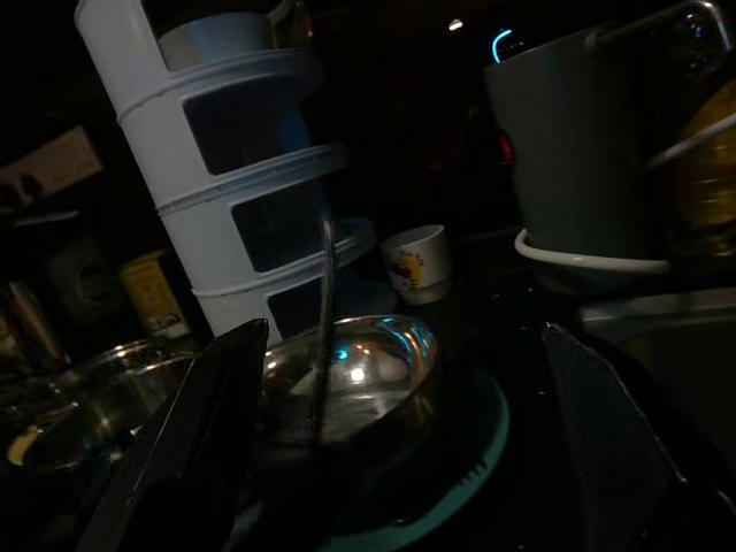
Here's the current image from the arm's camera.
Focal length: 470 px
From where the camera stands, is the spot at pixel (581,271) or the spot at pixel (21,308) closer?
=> The spot at pixel (581,271)
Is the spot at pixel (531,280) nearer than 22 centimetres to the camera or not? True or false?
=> False
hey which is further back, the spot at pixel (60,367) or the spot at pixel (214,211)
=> The spot at pixel (60,367)
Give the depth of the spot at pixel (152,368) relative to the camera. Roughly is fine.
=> 44 centimetres
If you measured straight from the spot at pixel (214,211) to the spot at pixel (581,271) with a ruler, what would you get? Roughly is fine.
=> 36 centimetres
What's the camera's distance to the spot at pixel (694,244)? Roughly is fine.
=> 46 centimetres
